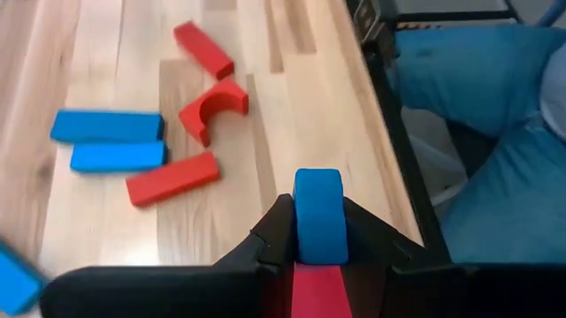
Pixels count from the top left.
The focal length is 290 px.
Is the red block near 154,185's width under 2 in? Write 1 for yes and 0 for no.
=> 1
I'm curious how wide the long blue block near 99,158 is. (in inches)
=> 1.0 in
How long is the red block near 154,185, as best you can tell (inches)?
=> 2.9 in
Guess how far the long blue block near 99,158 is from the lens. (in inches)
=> 9.5 in
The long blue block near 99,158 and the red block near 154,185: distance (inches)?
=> 2.1 in
